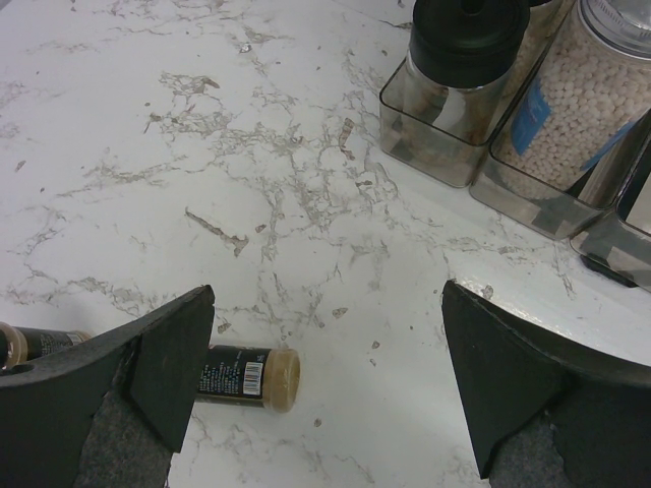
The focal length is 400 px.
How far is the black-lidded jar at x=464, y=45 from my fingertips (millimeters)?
My estimate: 154 millimeters.
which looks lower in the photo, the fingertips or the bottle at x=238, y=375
In the photo, the bottle at x=238, y=375 appears lower than the fingertips.
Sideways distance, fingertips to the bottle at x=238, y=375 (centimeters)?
Around 5.5 centimeters to the left.
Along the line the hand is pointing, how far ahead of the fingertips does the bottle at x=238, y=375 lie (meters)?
Roughly 0.013 meters.
